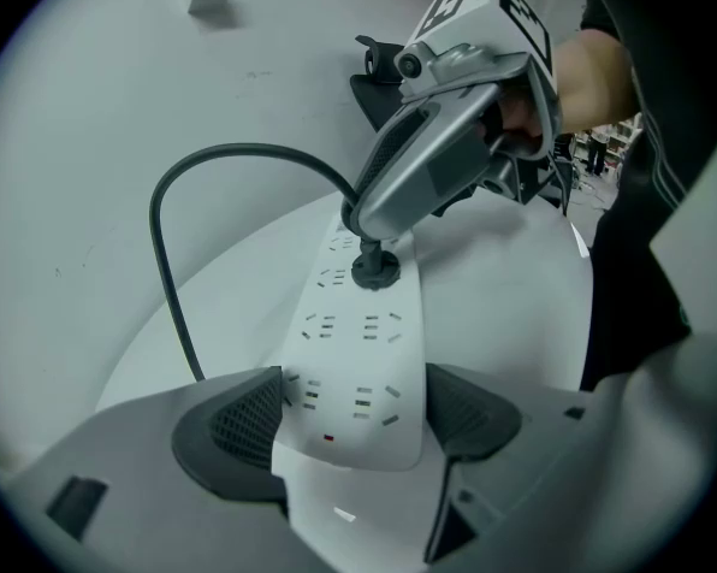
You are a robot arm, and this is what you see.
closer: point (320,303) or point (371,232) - point (371,232)
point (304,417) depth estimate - 0.08 m
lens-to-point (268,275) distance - 0.22 m
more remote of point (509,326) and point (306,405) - point (509,326)
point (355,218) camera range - 0.09 m
